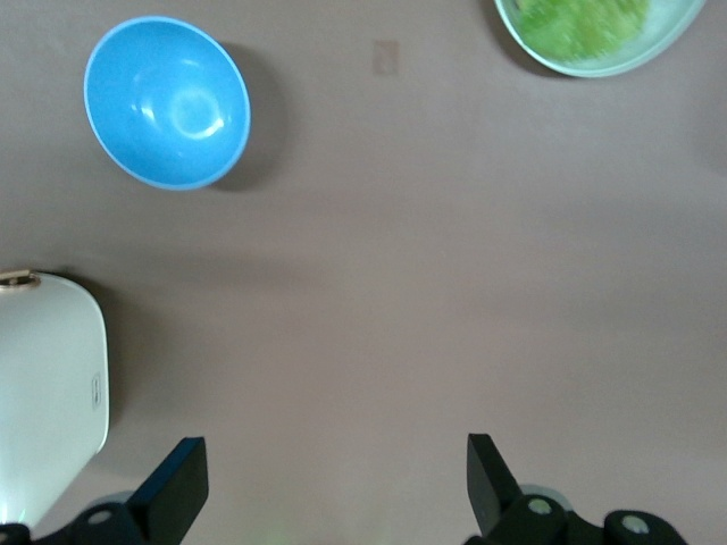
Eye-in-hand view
Question: If the gripper moved sideways into the white toaster, which side of the gripper, right or left, would lead into the contact, as the camera sees it?
Answer: left

Question: Gripper shoves the white toaster sideways, camera view: which way does it go, left or right?
Answer: left

